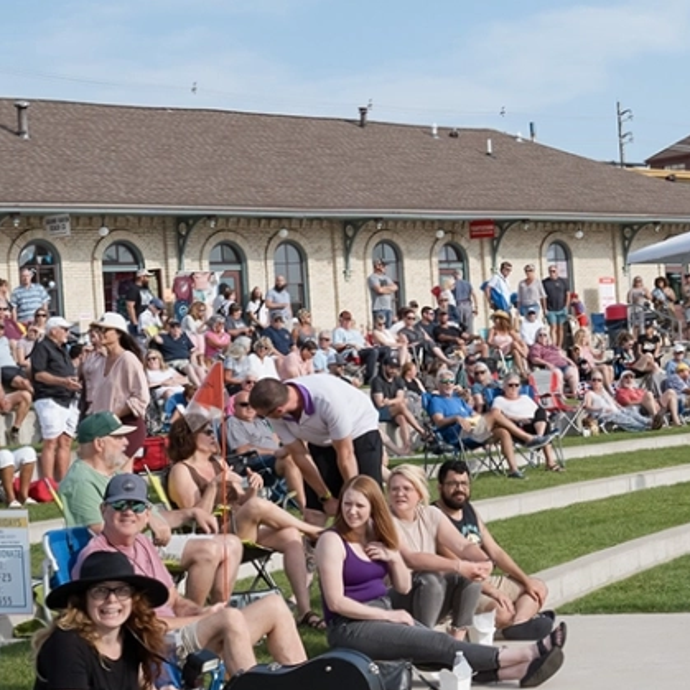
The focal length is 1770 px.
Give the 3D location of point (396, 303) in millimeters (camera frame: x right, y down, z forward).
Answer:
(1109, -895, 38595)

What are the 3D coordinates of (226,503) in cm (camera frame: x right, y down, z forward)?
(-79, 105, 1172)

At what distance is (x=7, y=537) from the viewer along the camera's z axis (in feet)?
30.8

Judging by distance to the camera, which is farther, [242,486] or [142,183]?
[142,183]

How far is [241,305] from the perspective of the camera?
34.7 m

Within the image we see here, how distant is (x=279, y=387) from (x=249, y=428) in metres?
6.27

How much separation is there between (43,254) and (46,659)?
28079 millimetres

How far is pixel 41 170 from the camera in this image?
3458cm

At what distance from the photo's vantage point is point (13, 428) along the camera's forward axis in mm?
20420

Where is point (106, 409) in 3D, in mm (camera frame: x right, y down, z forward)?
(-2158, 580, 15884)

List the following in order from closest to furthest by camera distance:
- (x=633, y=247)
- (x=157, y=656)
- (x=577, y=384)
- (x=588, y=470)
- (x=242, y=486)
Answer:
(x=157, y=656) → (x=242, y=486) → (x=588, y=470) → (x=577, y=384) → (x=633, y=247)

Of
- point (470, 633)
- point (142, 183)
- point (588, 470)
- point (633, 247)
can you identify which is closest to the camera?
point (470, 633)

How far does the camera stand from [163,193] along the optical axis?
35.1 m

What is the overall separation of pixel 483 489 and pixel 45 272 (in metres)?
17.1

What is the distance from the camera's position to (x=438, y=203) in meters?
39.5

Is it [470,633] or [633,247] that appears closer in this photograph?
[470,633]

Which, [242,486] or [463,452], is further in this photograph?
[463,452]

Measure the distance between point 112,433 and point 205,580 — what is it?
1133 millimetres

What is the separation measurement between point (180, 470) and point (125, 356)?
4.56 meters

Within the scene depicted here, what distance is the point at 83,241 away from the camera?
34299 mm

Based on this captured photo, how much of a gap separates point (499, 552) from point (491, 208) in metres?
30.2

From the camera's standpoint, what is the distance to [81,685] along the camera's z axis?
616cm

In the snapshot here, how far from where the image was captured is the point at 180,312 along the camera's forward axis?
28.6 m
